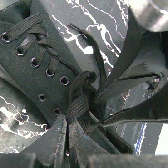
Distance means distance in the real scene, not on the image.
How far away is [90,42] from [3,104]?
15.3 cm

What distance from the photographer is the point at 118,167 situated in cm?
3.1

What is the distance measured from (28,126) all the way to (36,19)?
4.50 inches

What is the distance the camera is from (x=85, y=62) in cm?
28.1

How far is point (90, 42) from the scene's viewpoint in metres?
0.29

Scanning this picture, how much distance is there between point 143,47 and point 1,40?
4.53 inches

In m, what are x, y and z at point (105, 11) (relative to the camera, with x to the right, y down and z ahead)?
(0.033, -0.114, 0.319)

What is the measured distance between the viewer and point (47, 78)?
0.604ft

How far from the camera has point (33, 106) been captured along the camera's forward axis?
22.2 cm

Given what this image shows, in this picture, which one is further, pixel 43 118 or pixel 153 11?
pixel 43 118

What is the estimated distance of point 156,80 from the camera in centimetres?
38.9

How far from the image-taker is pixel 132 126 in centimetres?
33.9

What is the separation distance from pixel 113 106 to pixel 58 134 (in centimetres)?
22.0

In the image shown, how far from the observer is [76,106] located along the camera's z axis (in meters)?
0.17

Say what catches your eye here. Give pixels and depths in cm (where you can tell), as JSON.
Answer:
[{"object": "flat black lace", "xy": [79, 103]}, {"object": "shoe", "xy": [18, 52], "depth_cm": 17.3}]

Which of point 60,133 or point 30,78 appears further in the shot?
point 30,78

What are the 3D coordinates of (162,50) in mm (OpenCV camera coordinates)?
(58, -25, 150)

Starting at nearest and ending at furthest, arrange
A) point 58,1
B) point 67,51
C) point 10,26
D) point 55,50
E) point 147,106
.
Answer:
point 147,106 < point 10,26 < point 55,50 < point 67,51 < point 58,1
